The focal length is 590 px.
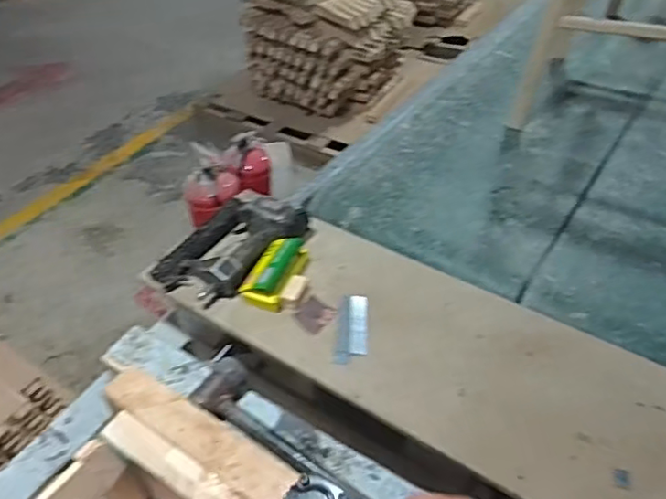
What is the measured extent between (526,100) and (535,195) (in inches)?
11.80

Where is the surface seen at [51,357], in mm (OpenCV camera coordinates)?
(-901, 347, 1879)

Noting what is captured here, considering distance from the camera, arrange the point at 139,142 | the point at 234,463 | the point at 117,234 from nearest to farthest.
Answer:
the point at 234,463, the point at 117,234, the point at 139,142

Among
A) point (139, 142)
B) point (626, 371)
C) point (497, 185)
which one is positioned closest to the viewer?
point (626, 371)

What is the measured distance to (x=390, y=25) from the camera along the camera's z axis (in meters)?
2.415

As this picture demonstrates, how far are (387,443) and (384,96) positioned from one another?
222.0 centimetres

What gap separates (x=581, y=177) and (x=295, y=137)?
4.807ft

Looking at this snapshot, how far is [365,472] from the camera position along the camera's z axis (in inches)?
28.78

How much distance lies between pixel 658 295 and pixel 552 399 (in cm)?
43.8

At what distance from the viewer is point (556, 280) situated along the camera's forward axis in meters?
1.125

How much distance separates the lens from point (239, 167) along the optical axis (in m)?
1.712

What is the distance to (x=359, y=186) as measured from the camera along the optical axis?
135.1 centimetres

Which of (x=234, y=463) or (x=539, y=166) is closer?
(x=234, y=463)

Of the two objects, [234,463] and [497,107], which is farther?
[497,107]

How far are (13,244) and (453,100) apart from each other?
1.749 metres

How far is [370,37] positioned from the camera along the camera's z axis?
2.342 metres

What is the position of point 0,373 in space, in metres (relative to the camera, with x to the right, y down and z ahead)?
(-0.851, 0.317, 1.499)

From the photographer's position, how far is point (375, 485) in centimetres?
71.9

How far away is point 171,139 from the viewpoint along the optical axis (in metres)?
2.695

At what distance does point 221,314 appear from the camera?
35.69 inches

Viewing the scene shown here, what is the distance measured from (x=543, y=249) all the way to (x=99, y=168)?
2.119 meters

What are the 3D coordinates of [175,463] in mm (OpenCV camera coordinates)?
(-188, 255, 703)

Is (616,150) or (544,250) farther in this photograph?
(616,150)
